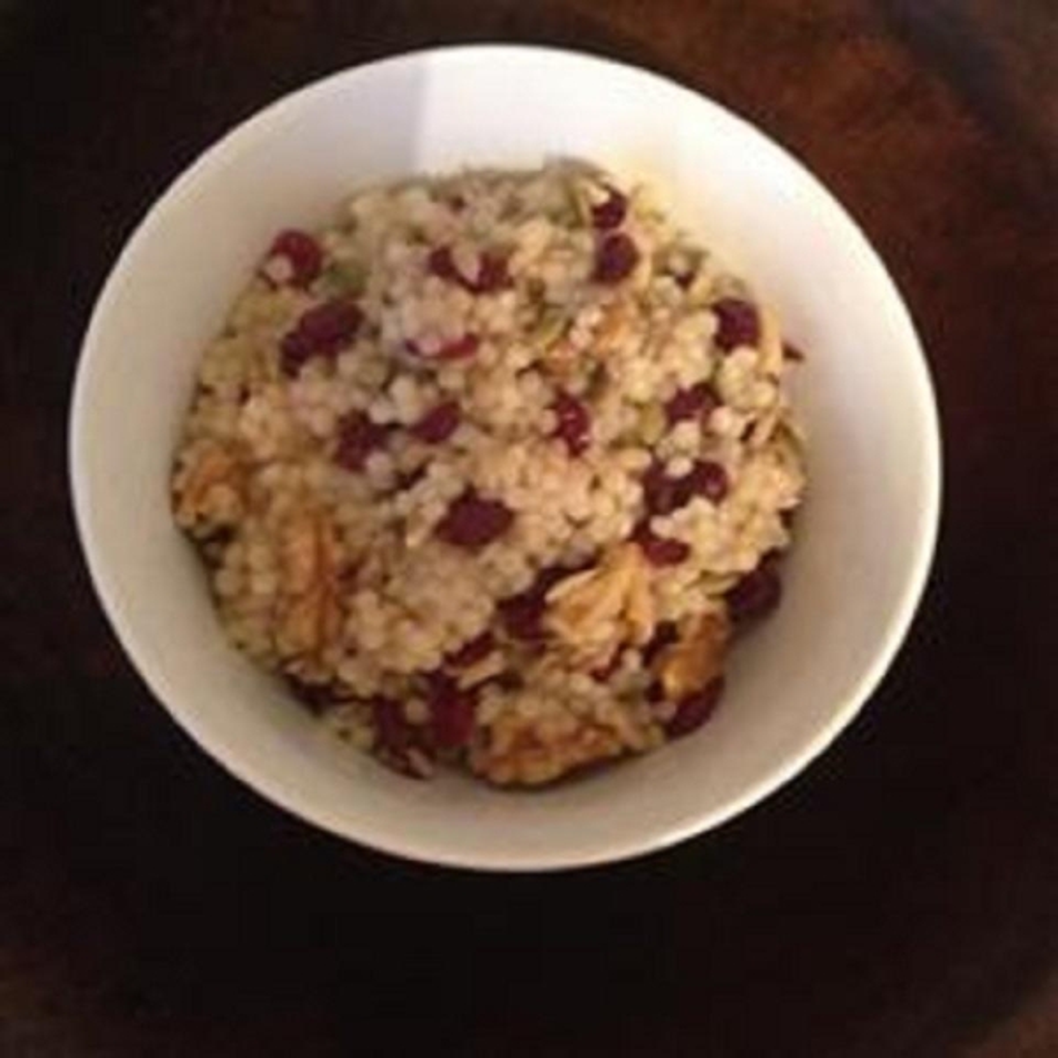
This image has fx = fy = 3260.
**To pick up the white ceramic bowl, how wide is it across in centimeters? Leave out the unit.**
14.4

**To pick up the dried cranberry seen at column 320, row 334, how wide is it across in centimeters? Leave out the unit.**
0.8

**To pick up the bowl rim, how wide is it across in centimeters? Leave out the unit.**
14.0

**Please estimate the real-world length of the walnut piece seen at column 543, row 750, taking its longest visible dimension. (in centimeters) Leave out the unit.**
2.5

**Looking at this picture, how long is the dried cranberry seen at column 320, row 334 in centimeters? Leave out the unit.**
1.5

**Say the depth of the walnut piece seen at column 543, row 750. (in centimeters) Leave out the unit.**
53.8

